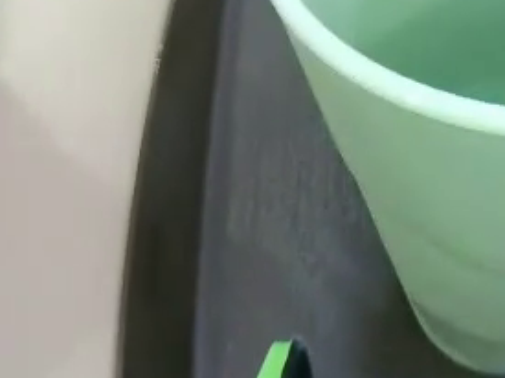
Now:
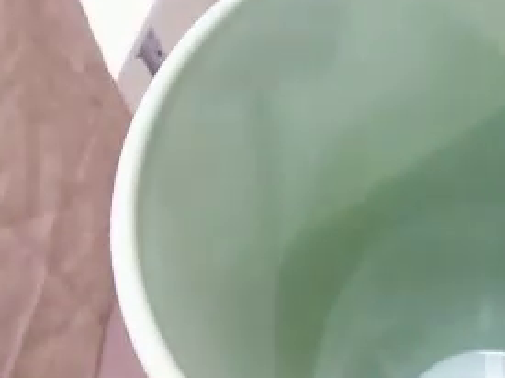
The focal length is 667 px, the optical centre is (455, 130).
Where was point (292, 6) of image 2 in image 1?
moved
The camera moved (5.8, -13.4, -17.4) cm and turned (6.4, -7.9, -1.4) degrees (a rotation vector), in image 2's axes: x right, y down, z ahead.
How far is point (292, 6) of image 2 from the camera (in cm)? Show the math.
Same point in image 1: it moved, so can't triangulate
Estimated depth ≈ 10.2 cm
